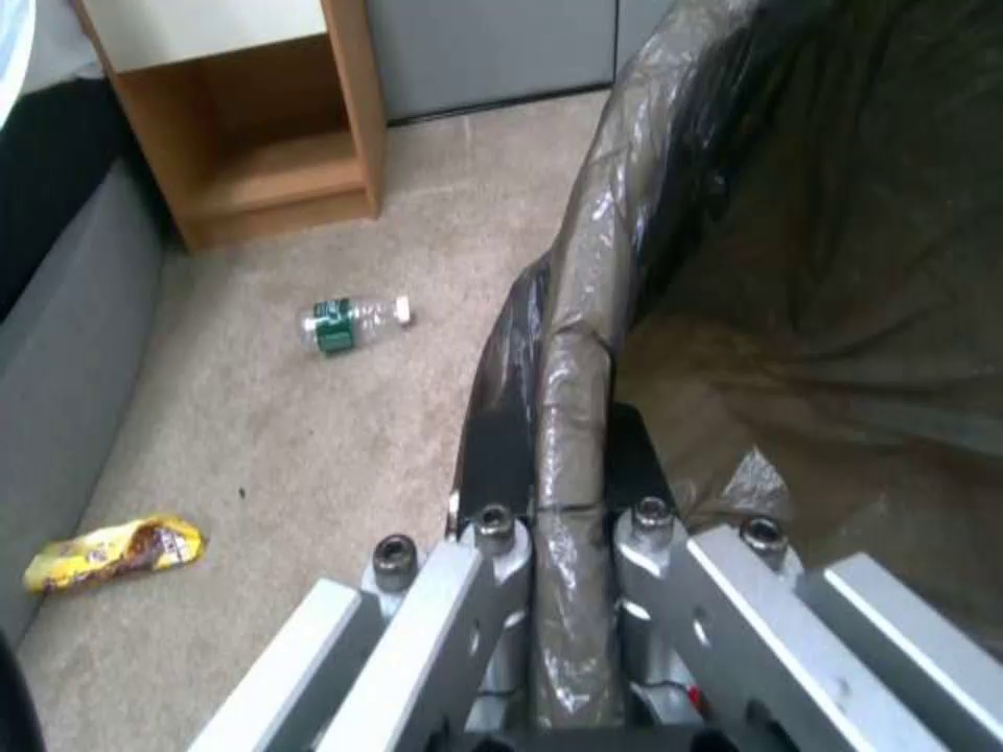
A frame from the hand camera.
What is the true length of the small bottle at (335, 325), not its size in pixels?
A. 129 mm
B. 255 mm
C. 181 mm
C
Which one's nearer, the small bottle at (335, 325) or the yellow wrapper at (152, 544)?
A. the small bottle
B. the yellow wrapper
B
